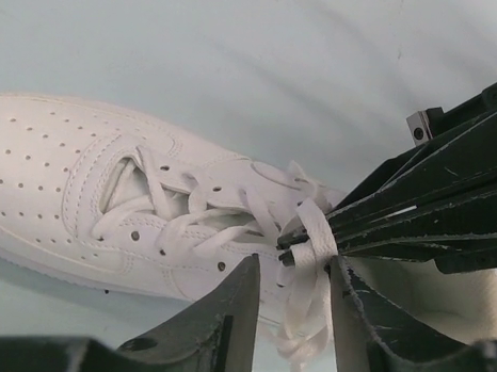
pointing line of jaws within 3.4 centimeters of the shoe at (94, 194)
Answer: nope
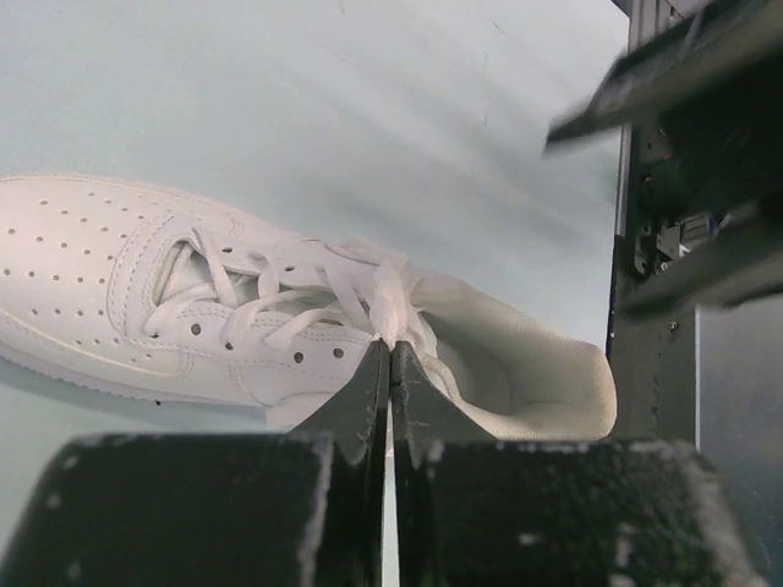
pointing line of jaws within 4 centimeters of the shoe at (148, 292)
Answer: nope
